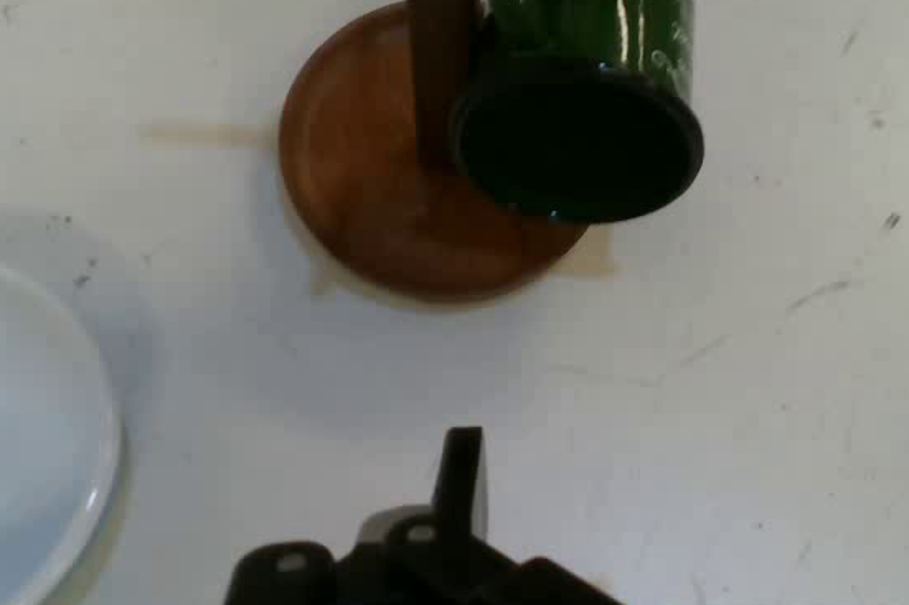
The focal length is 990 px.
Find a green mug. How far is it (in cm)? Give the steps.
Position in the image: (574, 124)
Opposite edges: (481, 49), (688, 89)
Apparent size = √((688 − 481)² + (89 − 49)²) = 211 px
Actual size ≈ 7.3 cm
Distance = focal length × actual size / apparent size = 990 × 7.3 / 211 = 34.3 cm
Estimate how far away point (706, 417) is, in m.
0.419
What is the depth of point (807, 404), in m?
0.423
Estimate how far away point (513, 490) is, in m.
0.403
